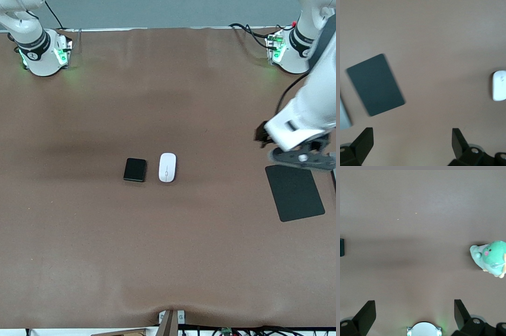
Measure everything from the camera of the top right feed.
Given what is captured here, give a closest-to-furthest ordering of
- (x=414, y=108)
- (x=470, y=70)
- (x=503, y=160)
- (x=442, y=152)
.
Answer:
1. (x=503, y=160)
2. (x=470, y=70)
3. (x=414, y=108)
4. (x=442, y=152)

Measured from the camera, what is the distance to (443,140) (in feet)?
1.816

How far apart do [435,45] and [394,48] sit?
0.478 ft

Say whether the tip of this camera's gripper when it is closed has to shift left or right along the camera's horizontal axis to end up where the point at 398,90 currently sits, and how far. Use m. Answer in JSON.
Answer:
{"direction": "left", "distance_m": 0.082}

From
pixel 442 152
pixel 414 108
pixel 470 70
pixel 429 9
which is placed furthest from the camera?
pixel 442 152

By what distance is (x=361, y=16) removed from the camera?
1.502 feet

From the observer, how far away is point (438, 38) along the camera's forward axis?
47.1 centimetres

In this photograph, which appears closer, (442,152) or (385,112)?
(385,112)

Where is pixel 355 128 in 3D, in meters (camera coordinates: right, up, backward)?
(-0.279, -0.189, -0.545)

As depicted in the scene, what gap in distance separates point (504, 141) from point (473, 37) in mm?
439

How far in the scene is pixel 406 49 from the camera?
480mm

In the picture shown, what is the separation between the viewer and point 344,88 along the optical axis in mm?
509

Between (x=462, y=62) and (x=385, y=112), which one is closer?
(x=462, y=62)

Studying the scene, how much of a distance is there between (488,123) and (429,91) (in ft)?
0.897

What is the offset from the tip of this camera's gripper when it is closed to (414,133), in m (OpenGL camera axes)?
(-0.022, -0.143, -0.384)

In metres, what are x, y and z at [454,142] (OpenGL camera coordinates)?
(0.033, -0.061, -0.137)

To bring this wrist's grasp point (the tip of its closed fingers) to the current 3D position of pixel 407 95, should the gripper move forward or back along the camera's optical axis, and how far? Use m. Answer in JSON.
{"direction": "forward", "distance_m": 0.351}

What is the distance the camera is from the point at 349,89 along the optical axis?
51.1 centimetres

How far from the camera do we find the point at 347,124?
53.4 centimetres

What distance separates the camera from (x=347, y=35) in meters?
0.471

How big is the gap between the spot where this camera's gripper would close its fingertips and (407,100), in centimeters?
35.8

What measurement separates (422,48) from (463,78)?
18.5 cm

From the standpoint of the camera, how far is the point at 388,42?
47.5 centimetres

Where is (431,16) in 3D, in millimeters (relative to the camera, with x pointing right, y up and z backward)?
(30, 227, -457)

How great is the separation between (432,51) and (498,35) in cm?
23.2

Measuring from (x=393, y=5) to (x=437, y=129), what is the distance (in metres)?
0.489

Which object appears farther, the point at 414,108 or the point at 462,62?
the point at 414,108
